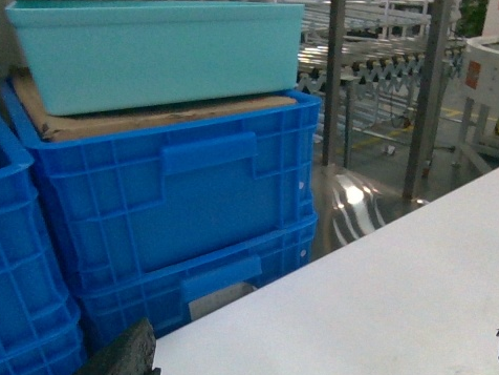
Q: in the tool frame, how should the end effector translate to align with the pale teal box located at <151, 50>?
[A] 6.2 inches right and 0.6 inches up
[B] 6.2 inches left and 0.6 inches up
B
Tell me the along-axis distance from the gripper's tips to the pale teal box located at <151, 50>.
[A] 9.7 inches
[B] 16.1 inches
[C] 26.6 inches
B
